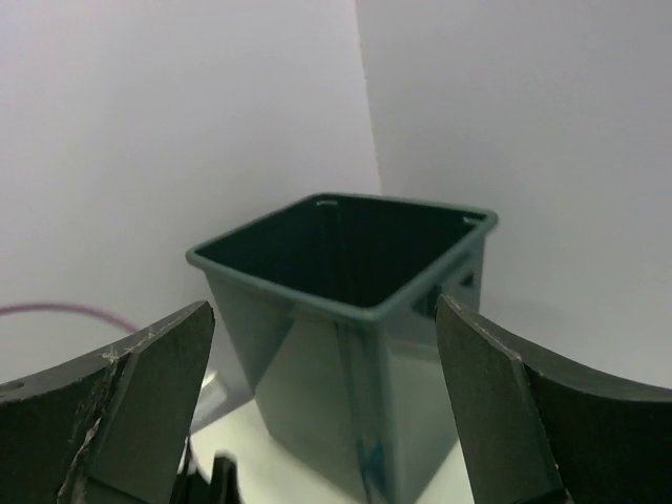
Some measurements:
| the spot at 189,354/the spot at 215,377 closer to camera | spot at 189,354 |
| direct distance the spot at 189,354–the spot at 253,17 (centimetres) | 65 |
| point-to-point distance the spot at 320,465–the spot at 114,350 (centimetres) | 53 |
